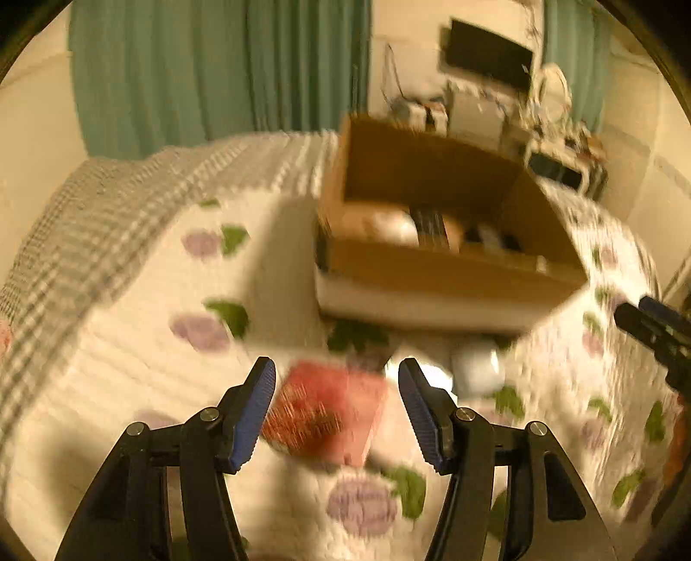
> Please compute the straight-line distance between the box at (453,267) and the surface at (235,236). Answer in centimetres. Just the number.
21.5
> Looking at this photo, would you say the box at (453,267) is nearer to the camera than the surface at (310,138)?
Yes.
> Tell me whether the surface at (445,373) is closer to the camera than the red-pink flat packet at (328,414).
No.
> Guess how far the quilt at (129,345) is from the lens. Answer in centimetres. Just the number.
14.3
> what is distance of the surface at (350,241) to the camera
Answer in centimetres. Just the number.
13.6
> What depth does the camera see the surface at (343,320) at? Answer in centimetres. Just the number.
22.3
